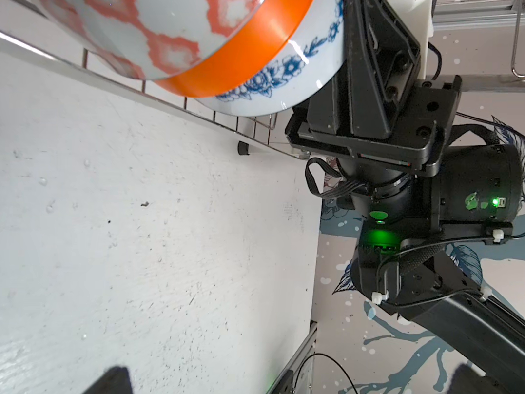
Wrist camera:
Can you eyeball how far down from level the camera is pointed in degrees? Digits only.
24
